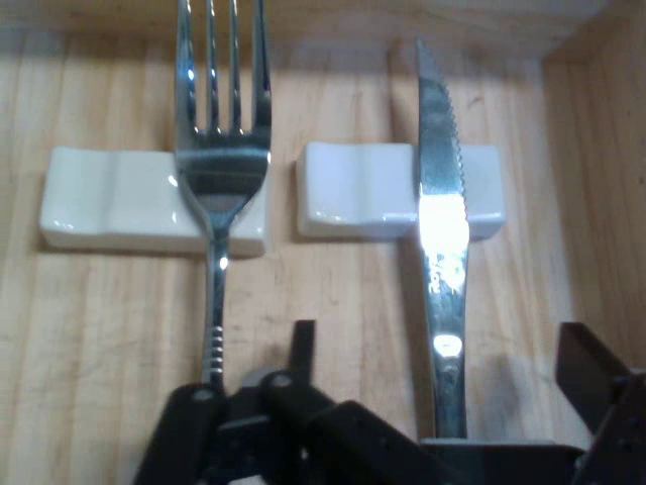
Point to the serrated knife.
Answer: (441, 202)
Find a fork. Give the pixel, then the depth in cm.
Answer: (217, 172), 20.6 centimetres
Would you say the surface at (16, 260) lies more than 40 centimetres from where the camera is? Yes or no?
Answer: No
Tell me if the surface at (23, 363) is nearer to the camera than 30 centimetres. Yes or no?
Answer: Yes
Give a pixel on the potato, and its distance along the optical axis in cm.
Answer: Not visible
